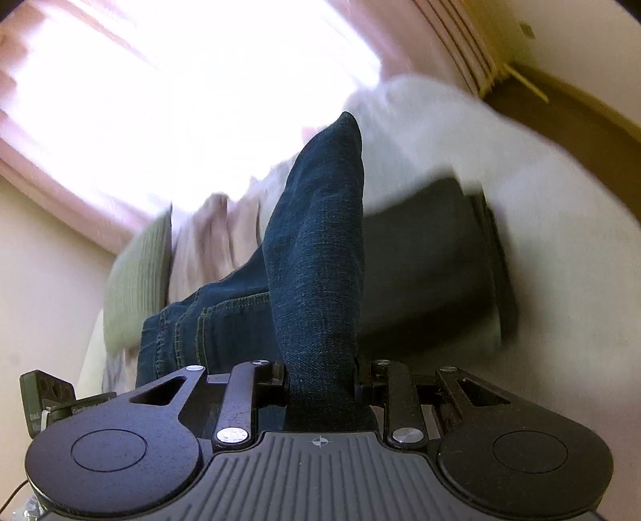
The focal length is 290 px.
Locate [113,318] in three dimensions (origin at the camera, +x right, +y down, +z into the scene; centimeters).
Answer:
(-63.7, 13.1, 77.5)

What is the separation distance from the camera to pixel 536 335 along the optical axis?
0.870ft

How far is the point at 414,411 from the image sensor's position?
0.067m

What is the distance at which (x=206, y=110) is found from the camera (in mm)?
1291

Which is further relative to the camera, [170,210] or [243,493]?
[170,210]

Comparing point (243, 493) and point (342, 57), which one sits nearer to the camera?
point (243, 493)

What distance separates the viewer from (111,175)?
1474 mm

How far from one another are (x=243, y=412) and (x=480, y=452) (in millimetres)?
57

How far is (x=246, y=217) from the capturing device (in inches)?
34.97

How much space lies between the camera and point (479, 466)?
0.044m

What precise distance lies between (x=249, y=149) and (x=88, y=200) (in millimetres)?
1197

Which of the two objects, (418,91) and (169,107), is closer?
(418,91)

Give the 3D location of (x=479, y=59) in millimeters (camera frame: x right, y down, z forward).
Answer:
(875, -1162, 1085)

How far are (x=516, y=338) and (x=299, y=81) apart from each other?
4.768 ft

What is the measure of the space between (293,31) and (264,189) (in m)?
0.841

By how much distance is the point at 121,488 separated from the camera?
0.116 ft

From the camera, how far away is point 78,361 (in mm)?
1421

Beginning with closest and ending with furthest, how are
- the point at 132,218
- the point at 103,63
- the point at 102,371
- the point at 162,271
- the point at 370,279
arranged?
the point at 370,279 < the point at 162,271 < the point at 103,63 < the point at 102,371 < the point at 132,218

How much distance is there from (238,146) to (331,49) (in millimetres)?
718

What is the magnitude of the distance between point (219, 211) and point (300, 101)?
0.883 metres

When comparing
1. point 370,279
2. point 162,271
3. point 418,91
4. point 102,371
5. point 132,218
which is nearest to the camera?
point 370,279

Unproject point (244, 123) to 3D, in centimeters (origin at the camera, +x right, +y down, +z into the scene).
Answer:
(-37.3, -80.7, 138.7)

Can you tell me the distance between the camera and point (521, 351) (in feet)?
0.895
